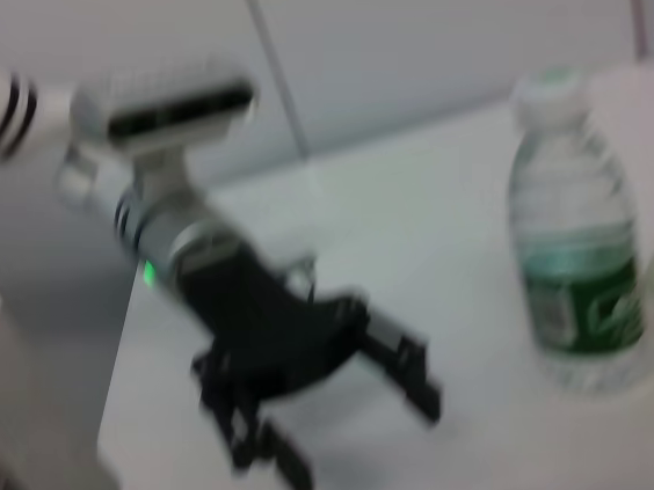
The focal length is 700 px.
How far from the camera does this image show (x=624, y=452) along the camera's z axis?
0.346 m

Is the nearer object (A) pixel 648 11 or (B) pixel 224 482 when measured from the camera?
(B) pixel 224 482

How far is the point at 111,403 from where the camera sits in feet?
1.617

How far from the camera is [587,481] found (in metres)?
0.337

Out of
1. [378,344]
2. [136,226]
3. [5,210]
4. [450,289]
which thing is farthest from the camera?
[5,210]

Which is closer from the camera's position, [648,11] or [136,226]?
[136,226]

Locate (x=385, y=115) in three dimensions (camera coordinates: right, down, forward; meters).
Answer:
(0.068, -0.151, 0.815)

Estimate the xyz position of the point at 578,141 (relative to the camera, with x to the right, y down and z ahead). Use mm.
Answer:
(117, -48, 327)

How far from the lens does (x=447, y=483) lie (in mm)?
359

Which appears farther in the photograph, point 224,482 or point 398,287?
point 398,287

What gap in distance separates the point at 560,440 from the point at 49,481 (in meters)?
1.293

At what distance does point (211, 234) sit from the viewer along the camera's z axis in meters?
0.347

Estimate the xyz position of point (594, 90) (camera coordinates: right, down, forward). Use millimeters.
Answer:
(286, -165, 754)

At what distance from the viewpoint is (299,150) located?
82.9 centimetres

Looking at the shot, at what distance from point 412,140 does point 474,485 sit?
0.477 m

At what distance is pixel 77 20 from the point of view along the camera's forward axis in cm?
72.9

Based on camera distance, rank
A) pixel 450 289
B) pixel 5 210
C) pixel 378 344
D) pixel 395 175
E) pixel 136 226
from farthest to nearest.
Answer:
pixel 5 210 → pixel 395 175 → pixel 450 289 → pixel 136 226 → pixel 378 344

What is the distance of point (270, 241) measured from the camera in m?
0.649

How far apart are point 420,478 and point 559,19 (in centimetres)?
58.8

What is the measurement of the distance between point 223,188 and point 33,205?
0.218 metres

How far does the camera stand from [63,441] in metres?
1.356

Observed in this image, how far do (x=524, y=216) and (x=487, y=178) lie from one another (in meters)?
0.298

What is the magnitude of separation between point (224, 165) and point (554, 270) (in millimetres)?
541
